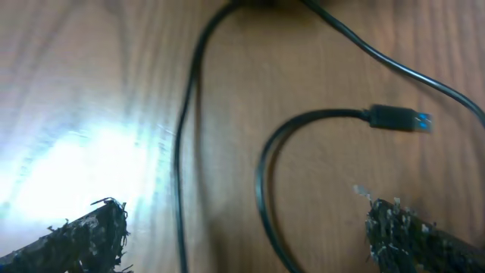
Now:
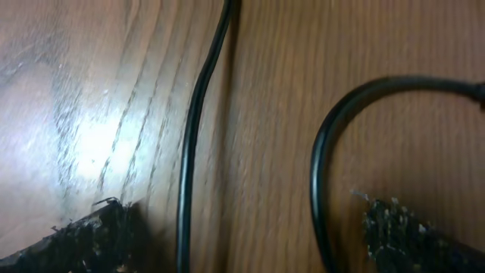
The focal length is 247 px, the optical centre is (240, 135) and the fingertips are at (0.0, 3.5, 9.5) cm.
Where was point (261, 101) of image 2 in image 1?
[223, 139]
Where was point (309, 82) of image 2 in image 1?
[254, 122]
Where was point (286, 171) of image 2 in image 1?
[243, 184]
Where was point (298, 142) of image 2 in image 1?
[250, 163]
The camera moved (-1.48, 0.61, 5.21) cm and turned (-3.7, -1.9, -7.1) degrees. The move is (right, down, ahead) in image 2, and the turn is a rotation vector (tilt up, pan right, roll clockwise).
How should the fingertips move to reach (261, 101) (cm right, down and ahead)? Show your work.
Match in image 1: (223, 139)
Lens distortion: small
With the camera's turn undone = (223, 139) rotated by (3.7, 1.9, 7.1) degrees = (232, 121)
Parallax in x = 232 − 261 = -29 px
Pixels from centre = 232 − 240 = -8 px
Depth = (focal length × move right − pixels from centre × move ahead) ÷ parallax = (247 × (-1.48) − (-8) × 5.21) ÷ (-29) = (-365.56 − (-41.68)) ÷ (-29) = -323.88 ÷ (-29) = 11.2 cm
Right of the camera = (x − centre x) × depth ÷ focal length = (261 − 240) × 11.2 ÷ 247 = 1.0 cm
Down from the camera = (y − centre y) × depth ÷ focal length = (101 − 135) × 11.2 ÷ 247 = -1.5 cm
Offset = (right, down, depth) − fingertips = (1.0, -1.5, 11.2) − (0.0, 3.5, 9.5) = (1.0, -5.0, 1.7) cm
Is that point where the fingertips would close? no
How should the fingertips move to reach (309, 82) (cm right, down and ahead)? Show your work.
Match in image 1: (254, 122)
Lens distortion: small
With the camera's turn undone = (254, 122) rotated by (3.7, 1.9, 7.1) degrees = (265, 108)
Parallax in x = 265 − 309 = -44 px
Pixels from centre = 265 − 240 = 25 px
Depth = (focal length × move right − pixels from centre × move ahead) ÷ parallax = (247 × (-1.48) − 25 × 5.21) ÷ (-44) = (-365.56 − 130.25) ÷ (-44) = -495.81 ÷ (-44) = 11.3 cm
Right of the camera = (x − centre x) × depth ÷ focal length = (309 − 240) × 11.3 ÷ 247 = 3.2 cm
Down from the camera = (y − centre y) × depth ÷ focal length = (82 − 135) × 11.3 ÷ 247 = -2.4 cm
Offset = (right, down, depth) − fingertips = (3.2, -2.4, 11.3) − (0.0, 3.5, 9.5) = (3.2, -5.9, 1.8) cm
Is that point where the fingertips would close? no
